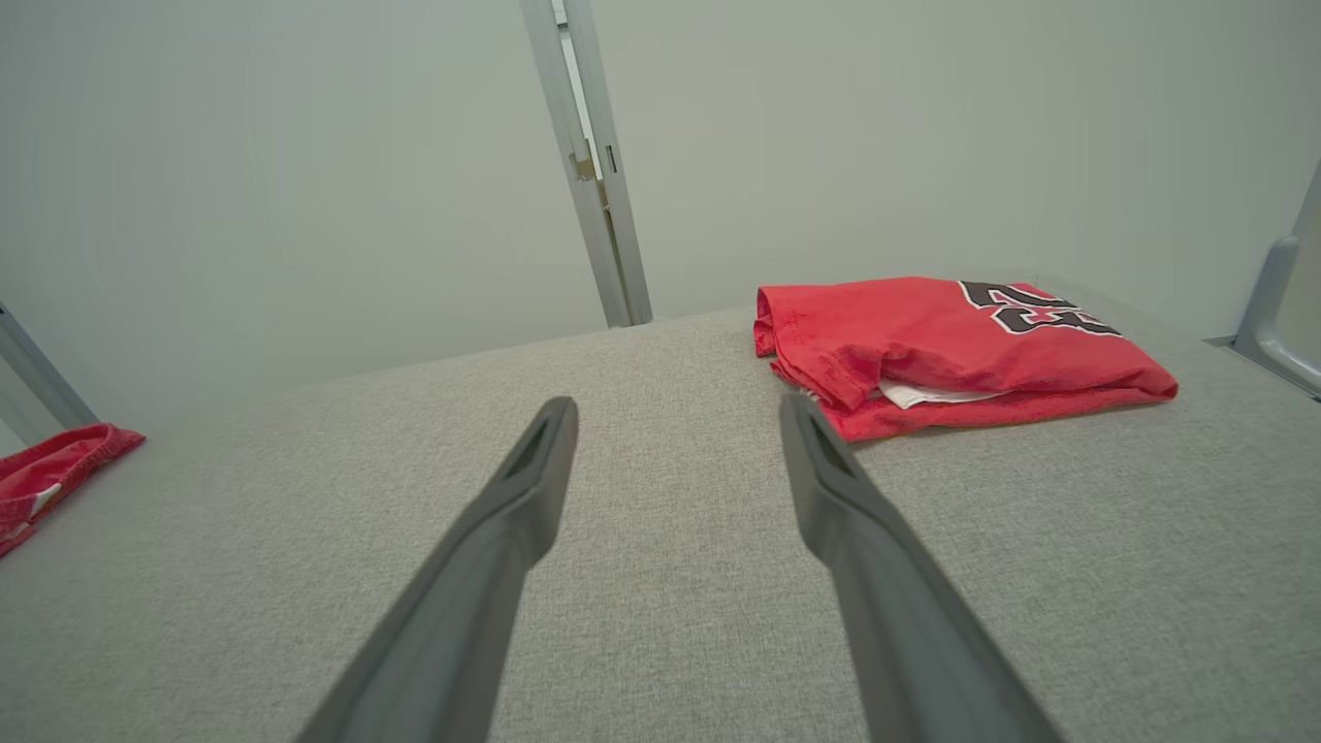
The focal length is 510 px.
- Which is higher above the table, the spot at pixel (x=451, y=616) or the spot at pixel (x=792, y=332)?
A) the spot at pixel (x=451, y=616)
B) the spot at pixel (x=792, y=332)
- A) the spot at pixel (x=451, y=616)
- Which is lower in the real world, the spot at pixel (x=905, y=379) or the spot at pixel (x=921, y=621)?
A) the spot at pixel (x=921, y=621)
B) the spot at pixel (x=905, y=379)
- B) the spot at pixel (x=905, y=379)
